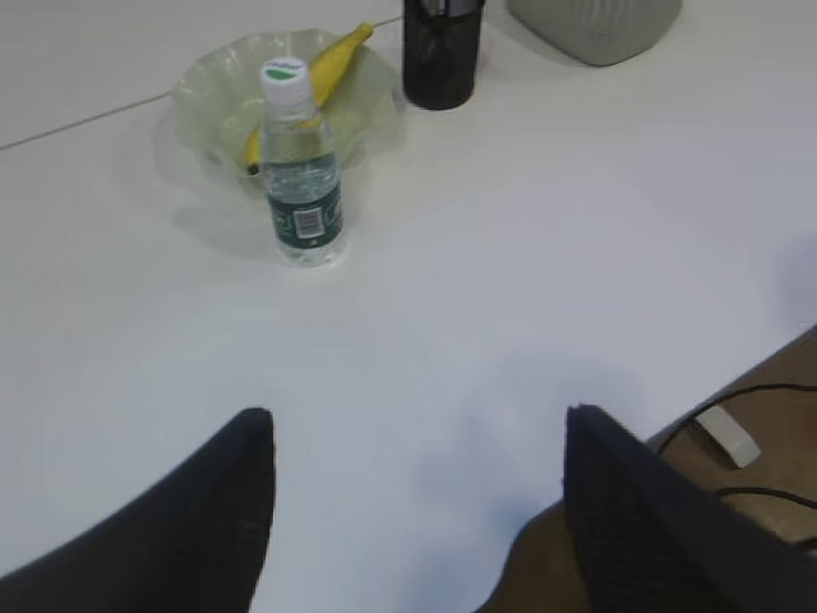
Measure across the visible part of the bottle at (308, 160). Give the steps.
Real size: about 5.7 cm
Endpoints: (261, 165), (336, 158)
Size in pixels = sqrt((336 - 261)^2 + (165 - 158)^2) = 75 px
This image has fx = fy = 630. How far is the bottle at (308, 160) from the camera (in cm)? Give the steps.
Distance from the camera = focal length * real size / size in pixels = 630 * 5.7 / 75 = 47.9 cm
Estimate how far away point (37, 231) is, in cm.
57.1
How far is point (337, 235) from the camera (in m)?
0.534
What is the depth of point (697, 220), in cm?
58.0
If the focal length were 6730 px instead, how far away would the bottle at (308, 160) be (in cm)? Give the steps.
Distance from the camera = focal length * real size / size in pixels = 6730 * 5.7 / 75 = 511.5 cm
